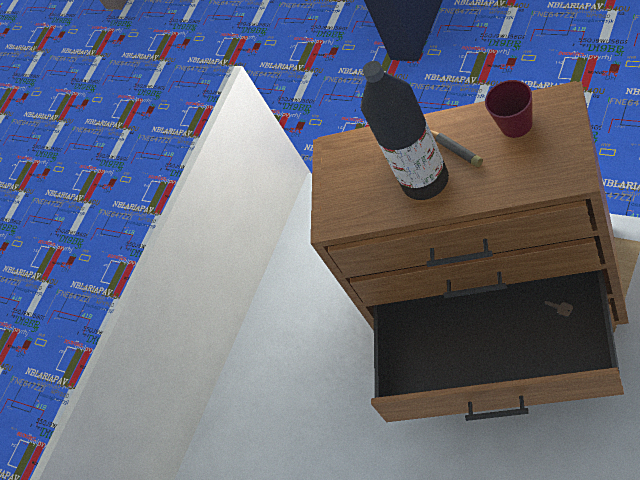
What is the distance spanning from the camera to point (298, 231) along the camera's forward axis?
7.900ft

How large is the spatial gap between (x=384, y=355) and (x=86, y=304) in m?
1.845

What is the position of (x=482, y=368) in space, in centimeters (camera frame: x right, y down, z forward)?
(32.2, 25.4, 188.4)

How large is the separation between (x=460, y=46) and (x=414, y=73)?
193 millimetres

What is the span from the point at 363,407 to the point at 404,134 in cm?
77.9

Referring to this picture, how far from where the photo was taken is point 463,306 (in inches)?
77.49

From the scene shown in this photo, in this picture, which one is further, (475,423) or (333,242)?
(475,423)

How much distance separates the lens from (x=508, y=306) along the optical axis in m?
1.932

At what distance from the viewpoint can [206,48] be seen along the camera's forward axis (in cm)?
397.7

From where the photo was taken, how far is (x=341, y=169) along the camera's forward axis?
1.791m

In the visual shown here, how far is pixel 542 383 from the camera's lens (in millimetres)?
1722

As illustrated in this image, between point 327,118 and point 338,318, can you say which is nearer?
point 338,318

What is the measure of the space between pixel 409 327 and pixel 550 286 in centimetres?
30.0

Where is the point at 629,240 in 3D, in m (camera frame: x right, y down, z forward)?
(0.673, 0.001, 2.069)

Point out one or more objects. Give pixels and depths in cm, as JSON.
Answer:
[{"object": "cup", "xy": [509, 104], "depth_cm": 169.6}]

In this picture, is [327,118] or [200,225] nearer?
[200,225]

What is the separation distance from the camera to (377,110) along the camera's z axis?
149.8 centimetres

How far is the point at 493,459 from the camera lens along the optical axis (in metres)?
1.934
